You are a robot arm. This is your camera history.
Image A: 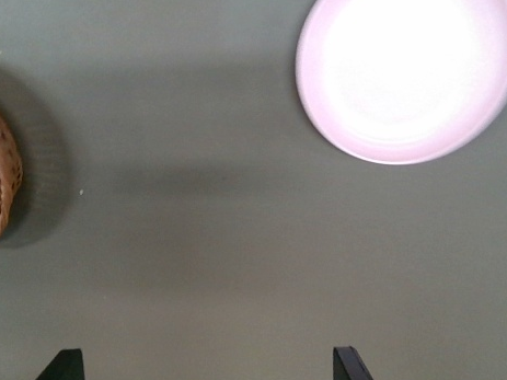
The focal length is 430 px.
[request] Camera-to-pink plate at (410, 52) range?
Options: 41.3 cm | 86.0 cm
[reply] 41.3 cm
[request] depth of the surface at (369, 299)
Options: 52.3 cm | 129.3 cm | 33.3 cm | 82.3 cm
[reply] 52.3 cm
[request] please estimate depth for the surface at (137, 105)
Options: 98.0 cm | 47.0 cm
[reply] 47.0 cm
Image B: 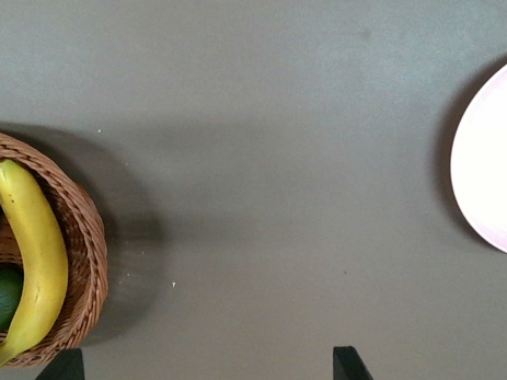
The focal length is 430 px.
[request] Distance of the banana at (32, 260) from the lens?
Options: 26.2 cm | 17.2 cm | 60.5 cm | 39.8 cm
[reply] 39.8 cm
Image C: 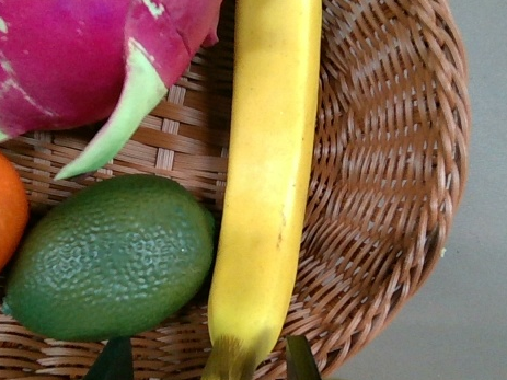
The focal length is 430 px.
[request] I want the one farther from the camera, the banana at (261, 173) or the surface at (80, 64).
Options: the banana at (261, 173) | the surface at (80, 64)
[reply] the banana at (261, 173)
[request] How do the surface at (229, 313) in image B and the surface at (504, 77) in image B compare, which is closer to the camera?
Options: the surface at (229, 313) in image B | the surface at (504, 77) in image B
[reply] the surface at (504, 77) in image B
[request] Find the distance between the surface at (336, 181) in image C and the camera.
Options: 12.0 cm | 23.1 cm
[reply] 23.1 cm
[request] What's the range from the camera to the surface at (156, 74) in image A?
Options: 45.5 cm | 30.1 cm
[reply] 45.5 cm
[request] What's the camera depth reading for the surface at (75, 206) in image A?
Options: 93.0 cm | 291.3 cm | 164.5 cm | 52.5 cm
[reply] 52.5 cm
